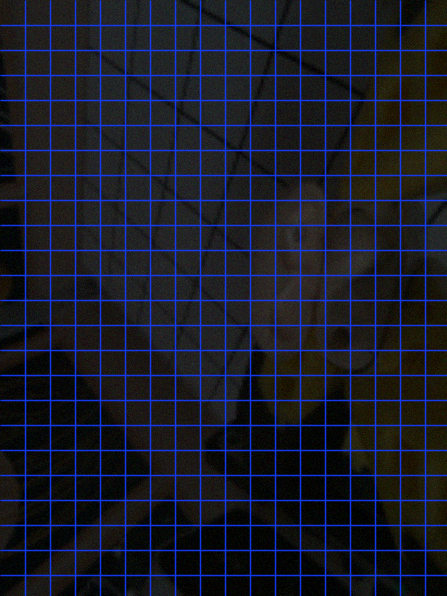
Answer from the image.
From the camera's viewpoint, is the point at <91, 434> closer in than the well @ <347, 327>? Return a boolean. false
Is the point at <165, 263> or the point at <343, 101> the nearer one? Should be the point at <343, 101>.
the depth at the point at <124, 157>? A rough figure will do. The depth is 538 mm.
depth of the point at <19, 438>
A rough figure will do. The depth is 586 mm.
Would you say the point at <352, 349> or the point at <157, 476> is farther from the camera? It would be the point at <157, 476>.
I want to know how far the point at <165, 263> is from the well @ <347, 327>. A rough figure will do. Close to 475 mm.
